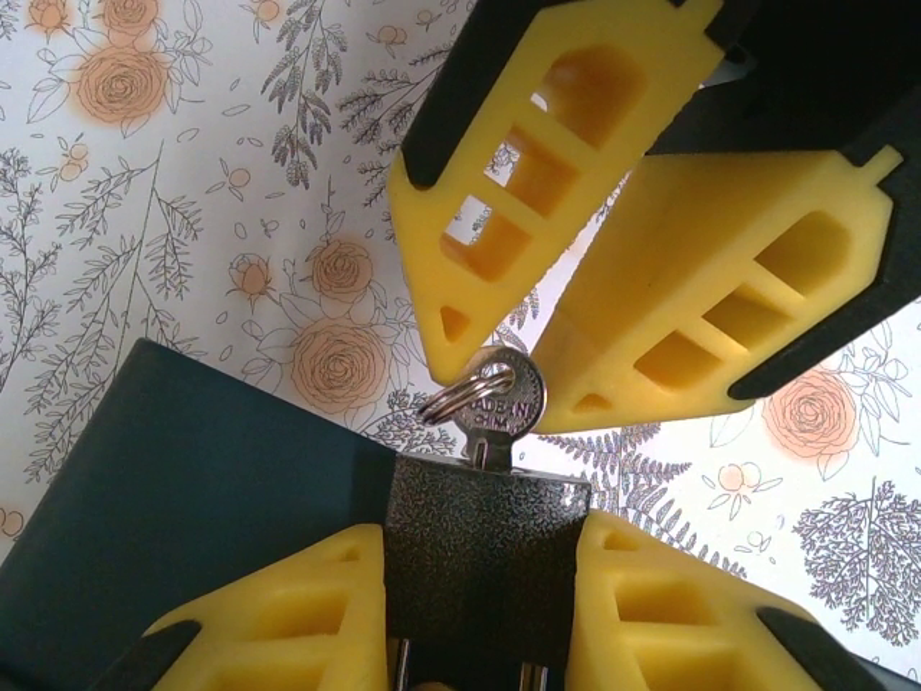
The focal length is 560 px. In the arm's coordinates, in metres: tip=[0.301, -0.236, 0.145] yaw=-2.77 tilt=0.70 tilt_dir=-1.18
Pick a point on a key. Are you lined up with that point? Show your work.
Key: pixel (500, 418)
Spot straight below the gripper: (476, 551)
Gap right in the image ≈ 0.005 m
Gap up in the image ≈ 0.021 m
Image right, in the arm's axes = (cos(yaw), sin(yaw)) = (cos(-2.77), sin(-2.77)) = (-0.932, -0.363)
Image up, in the arm's axes = (-sin(yaw), cos(yaw)) = (0.363, -0.932)
Move = gap right × image right + gap up × image up = 0.005 × (-0.932, -0.363) + 0.021 × (0.363, -0.932) = (0.003, -0.021) m
Target = tip + move = (0.301, -0.236) + (0.003, -0.021) = (0.304, -0.257) m
Length of the move = √(0.003² + (-0.021)²) = 0.021 m
Lined up (within 0.02 m)? 0.021 ≥ 0.02, so no
